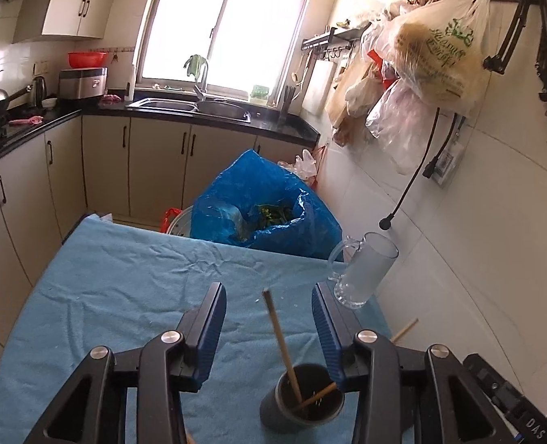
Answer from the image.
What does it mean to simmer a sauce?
Cook it gently just below boiling.
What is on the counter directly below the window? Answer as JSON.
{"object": "sink"}
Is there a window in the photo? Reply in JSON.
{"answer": "yes"}
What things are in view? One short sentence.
A kitchen with cabinets, a sink, a window, hanging bags, and a table holding a mug, a bag and a dark cup.
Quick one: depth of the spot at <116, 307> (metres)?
0.334 m
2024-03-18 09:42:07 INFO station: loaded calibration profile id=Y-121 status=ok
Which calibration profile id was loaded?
Y-121
